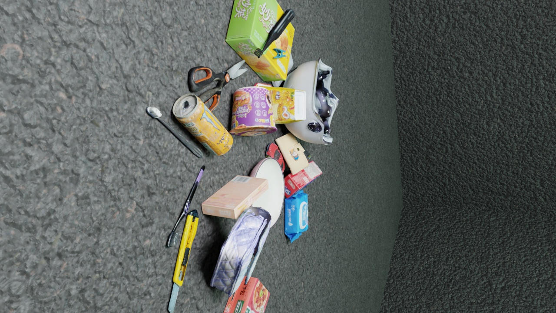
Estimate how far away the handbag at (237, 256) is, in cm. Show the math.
Endpoints: (258, 207), (223, 292)
Physical size ≈ 19.6 cm
Size in the image = √((258 − 223)² + (292 − 207)²) = 92 px
Focal length ≈ 400 px
Distance from the camera = focal length × physical size / size in the image = 400 × 19.6 / 92 = 85.2 cm
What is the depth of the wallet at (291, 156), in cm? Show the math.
Endpoints: (284, 135), (302, 169)
Physical size ≈ 11.5 cm
Size in the image = √((302 − 284)² + (169 − 135)²) = 38 px
Distance from the camera = focal length × physical size / size in the image = 400 × 11.5 / 38 = 121.1 cm
